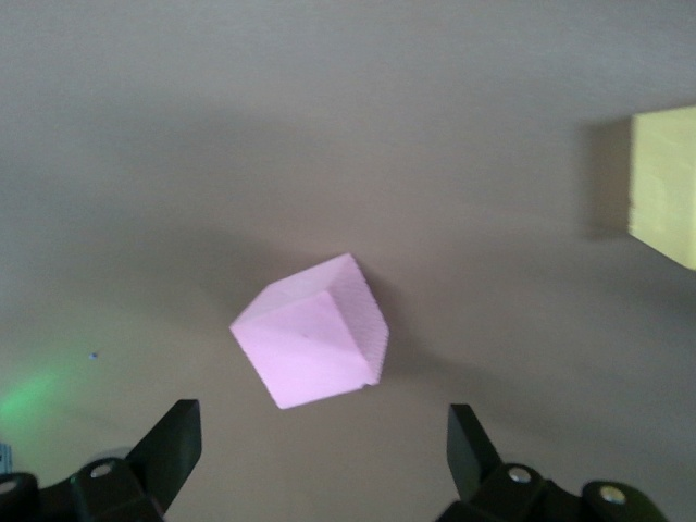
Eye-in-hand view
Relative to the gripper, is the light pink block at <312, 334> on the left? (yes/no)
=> Yes.
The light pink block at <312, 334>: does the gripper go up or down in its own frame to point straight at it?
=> Up.
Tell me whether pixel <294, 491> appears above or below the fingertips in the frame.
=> Below.
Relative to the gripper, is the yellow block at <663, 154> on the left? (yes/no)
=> No.
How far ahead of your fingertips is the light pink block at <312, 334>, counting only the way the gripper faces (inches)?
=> 2.4 in.
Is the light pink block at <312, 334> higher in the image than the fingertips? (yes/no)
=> Yes.
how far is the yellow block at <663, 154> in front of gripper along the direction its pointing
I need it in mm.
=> 37 mm.
